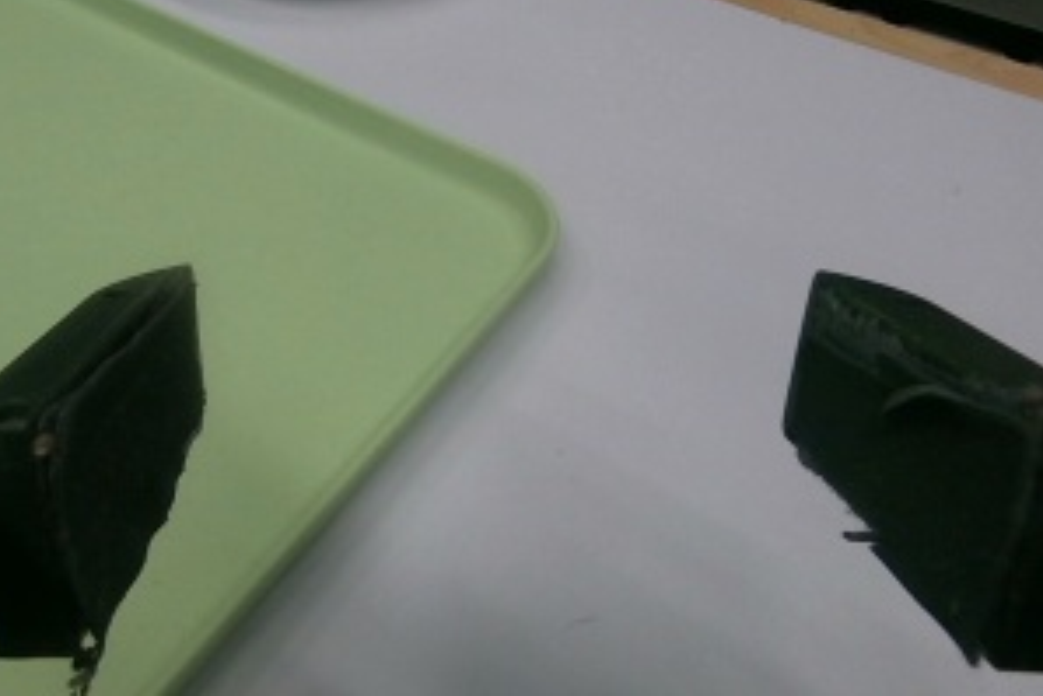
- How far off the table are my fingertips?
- 3.3 inches
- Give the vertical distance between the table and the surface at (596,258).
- 0.0 inches
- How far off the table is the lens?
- 6.5 inches
